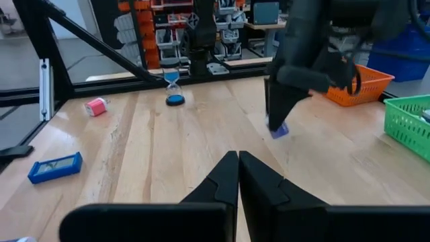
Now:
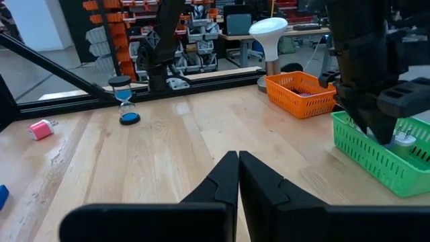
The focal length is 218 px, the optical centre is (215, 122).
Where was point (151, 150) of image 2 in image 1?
[201, 129]
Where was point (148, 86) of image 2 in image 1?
[188, 70]
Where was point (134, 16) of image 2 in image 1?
[161, 3]
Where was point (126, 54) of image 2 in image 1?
[152, 41]
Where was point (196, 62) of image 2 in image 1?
[220, 51]
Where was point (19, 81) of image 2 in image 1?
hidden
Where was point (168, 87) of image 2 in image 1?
[208, 72]
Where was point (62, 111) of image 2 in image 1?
[110, 91]
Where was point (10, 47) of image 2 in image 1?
[71, 30]
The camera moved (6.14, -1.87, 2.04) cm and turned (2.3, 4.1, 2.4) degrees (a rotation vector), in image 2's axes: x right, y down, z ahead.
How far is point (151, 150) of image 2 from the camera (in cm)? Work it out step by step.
Match in image 1: (201, 129)
Lens distortion: small
With the camera's turn undone = (201, 129) rotated by (-2.3, -4.1, -2.4) degrees = (186, 139)
Shift in x = 186 - 151 = 35 px
Pixels from centre = 186 - 215 = -29 px
Depth = (focal length * move right - pixels from centre * move ahead) / shift = (218 * 6.14 - (-29) * 2.04) / 35 = (1338.52 - (-59.16)) / 35 = 1397.68 / 35 = 39.9 cm
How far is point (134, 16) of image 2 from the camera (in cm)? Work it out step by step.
Match in image 1: (161, 3)
Lens distortion: small
With the camera's turn undone = (161, 3) rotated by (-2.3, -4.1, -2.4) degrees = (141, 14)
Shift in x = 141 - 134 = 7 px, too small to triangulate
Depth by eye ≈ 195.0 cm
